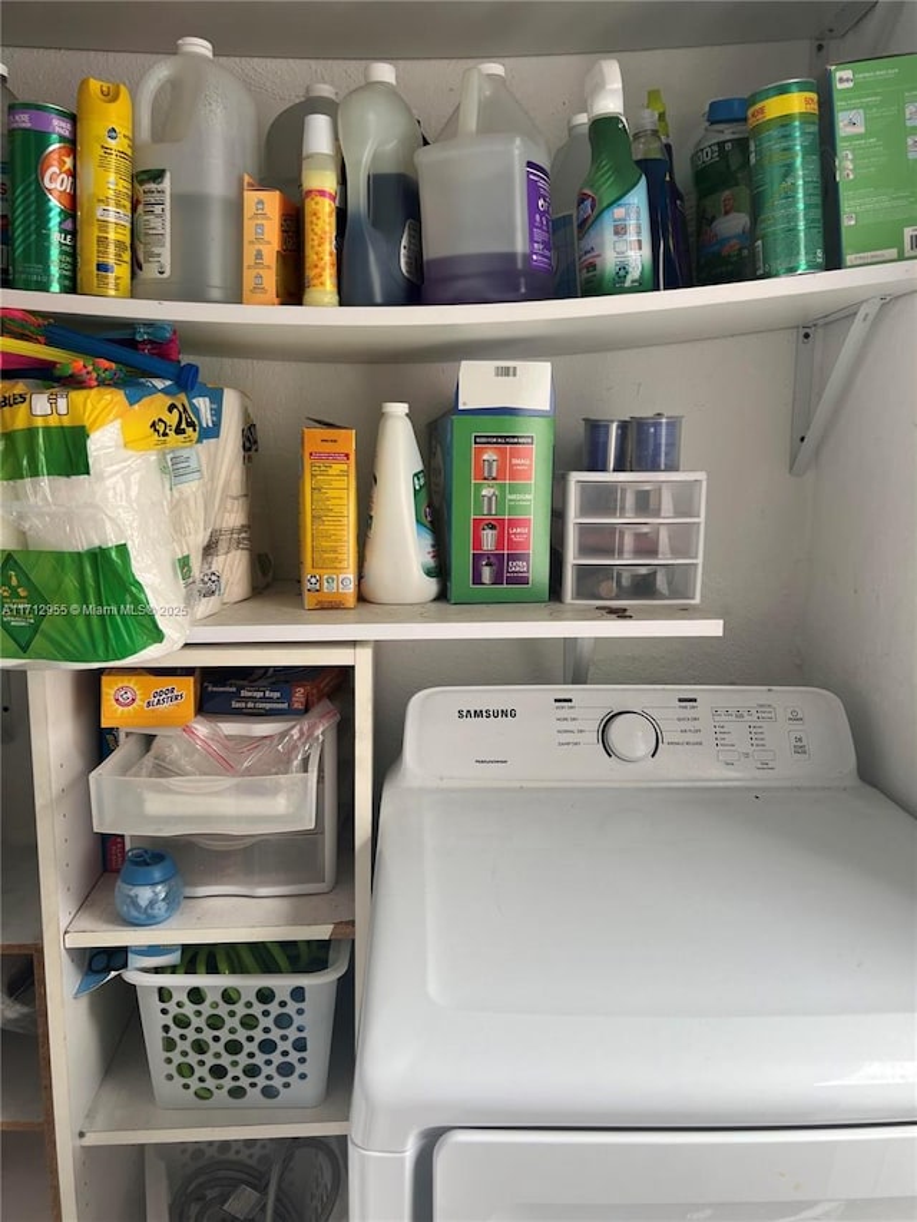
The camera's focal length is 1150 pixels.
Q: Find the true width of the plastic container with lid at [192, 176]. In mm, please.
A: 140mm
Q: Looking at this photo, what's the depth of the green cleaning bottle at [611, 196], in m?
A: 1.325m
